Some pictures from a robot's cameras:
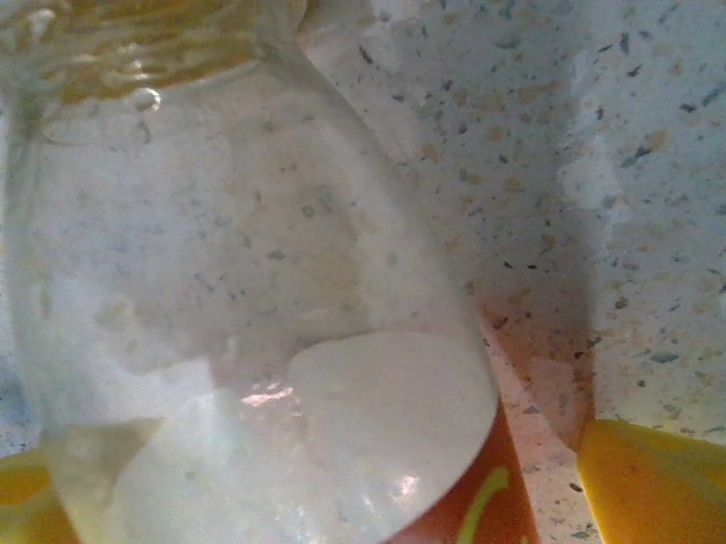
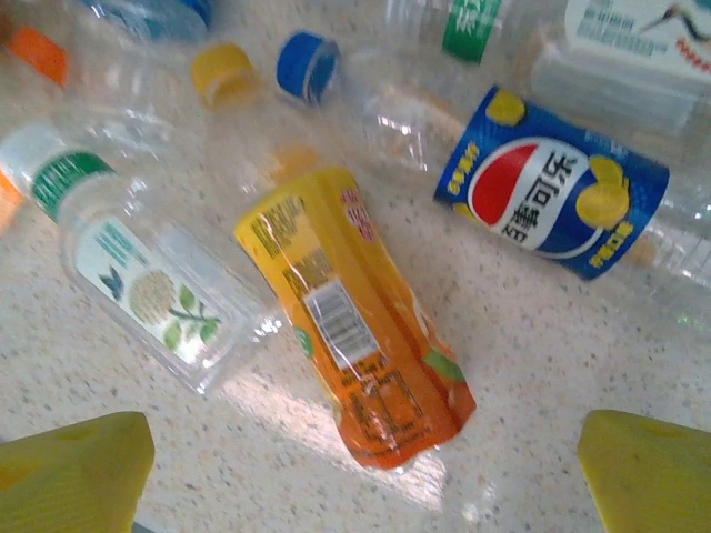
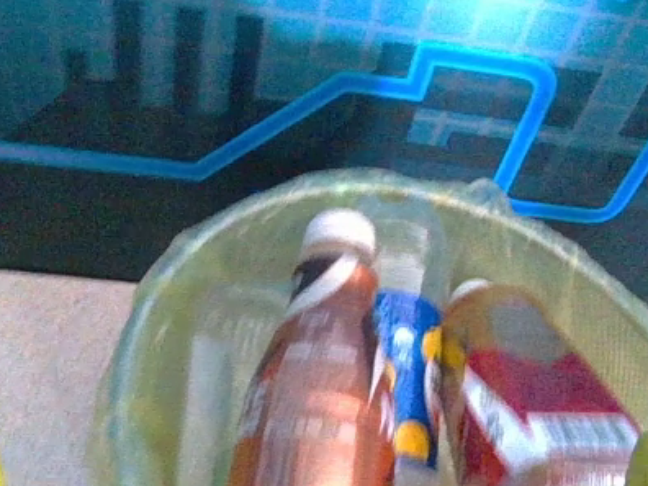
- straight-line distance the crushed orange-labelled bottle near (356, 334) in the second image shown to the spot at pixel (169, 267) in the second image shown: 8.9 centimeters
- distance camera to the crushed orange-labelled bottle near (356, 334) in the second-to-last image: 17.5 centimeters
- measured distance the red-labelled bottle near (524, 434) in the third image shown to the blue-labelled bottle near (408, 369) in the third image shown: 6.6 centimeters
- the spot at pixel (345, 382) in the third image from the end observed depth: 8.4 centimeters
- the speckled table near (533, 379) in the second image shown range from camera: 22.3 centimeters
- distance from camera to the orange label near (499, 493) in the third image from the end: 8.4 centimeters
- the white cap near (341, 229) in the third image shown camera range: 28.1 centimeters
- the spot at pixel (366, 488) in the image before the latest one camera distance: 23.8 centimeters
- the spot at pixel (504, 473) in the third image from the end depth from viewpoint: 8.7 centimeters
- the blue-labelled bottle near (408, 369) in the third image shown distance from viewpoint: 28.0 centimeters
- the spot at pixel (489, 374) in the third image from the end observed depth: 8.8 centimeters
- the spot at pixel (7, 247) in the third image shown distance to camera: 59.5 centimeters
